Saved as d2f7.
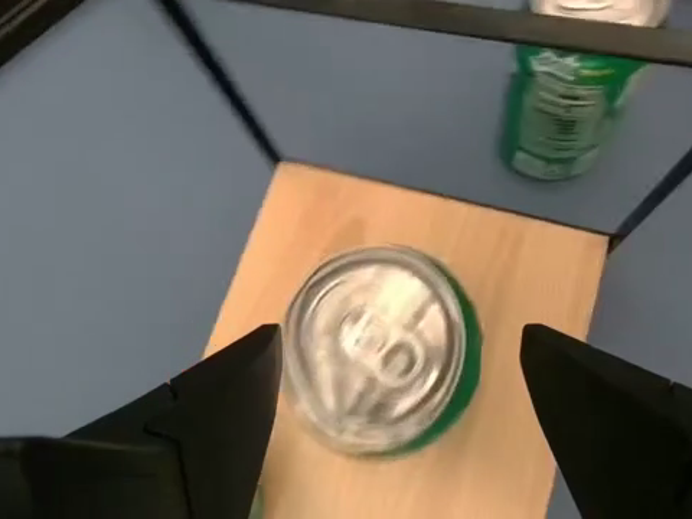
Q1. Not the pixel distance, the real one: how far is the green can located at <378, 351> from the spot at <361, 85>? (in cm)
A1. 29.1cm

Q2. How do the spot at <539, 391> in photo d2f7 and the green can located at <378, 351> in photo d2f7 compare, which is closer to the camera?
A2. the spot at <539, 391> in photo d2f7

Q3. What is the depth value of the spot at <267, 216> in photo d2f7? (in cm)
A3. 29.8cm

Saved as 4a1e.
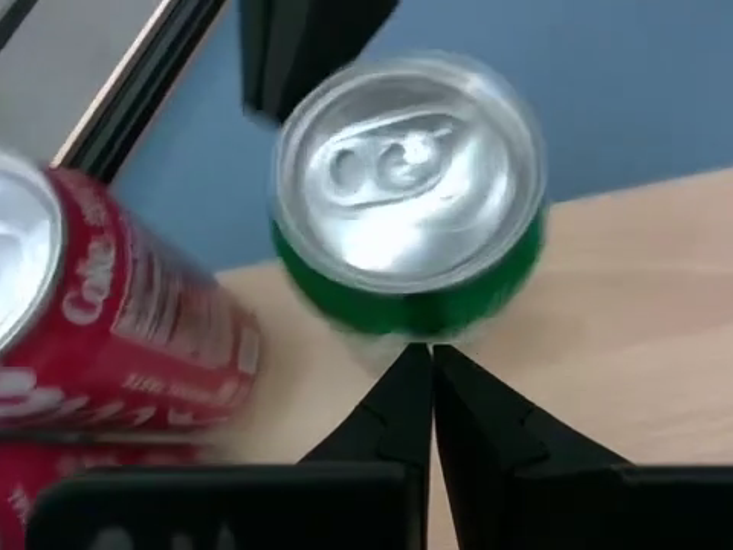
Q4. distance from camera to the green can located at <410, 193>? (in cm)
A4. 9.5cm

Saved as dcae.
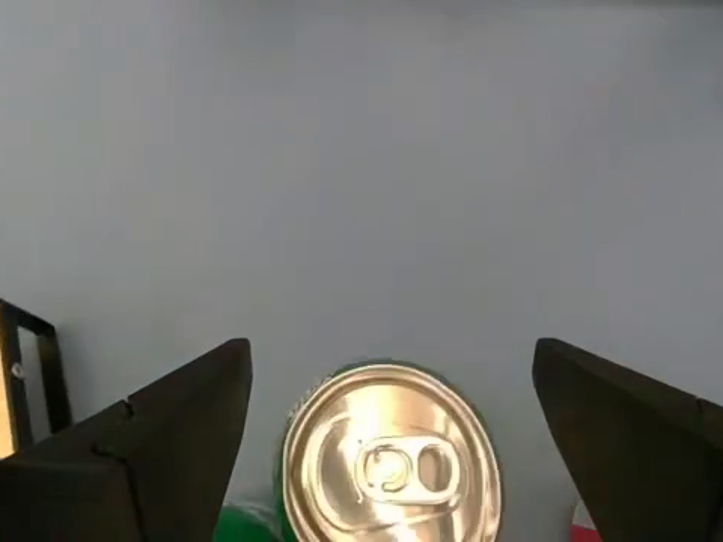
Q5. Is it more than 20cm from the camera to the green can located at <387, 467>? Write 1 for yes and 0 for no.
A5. 0

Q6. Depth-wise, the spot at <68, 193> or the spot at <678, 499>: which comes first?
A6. the spot at <678, 499>

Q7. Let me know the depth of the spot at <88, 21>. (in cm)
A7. 36.3cm

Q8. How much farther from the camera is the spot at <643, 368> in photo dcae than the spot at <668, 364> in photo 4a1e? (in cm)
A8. 5.4cm

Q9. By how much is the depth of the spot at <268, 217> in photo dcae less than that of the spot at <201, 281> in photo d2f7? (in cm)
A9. 5.4cm

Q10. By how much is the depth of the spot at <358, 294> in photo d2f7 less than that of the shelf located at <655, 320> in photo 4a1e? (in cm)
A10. 6.7cm

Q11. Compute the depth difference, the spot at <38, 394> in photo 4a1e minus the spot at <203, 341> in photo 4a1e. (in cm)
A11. -4.6cm

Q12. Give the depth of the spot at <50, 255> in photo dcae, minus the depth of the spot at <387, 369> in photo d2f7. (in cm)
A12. 15.7cm

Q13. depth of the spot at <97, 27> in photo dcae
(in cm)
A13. 36.0cm

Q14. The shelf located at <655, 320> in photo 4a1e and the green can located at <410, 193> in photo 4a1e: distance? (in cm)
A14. 16.1cm

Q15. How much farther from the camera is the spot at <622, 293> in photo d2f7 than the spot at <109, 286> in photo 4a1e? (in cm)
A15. 16.4cm

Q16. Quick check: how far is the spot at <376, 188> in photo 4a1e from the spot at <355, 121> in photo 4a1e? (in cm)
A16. 1.5cm

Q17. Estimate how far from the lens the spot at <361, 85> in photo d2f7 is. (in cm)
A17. 37.0cm

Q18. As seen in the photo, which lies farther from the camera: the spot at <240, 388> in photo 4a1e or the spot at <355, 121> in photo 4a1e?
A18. the spot at <240, 388> in photo 4a1e

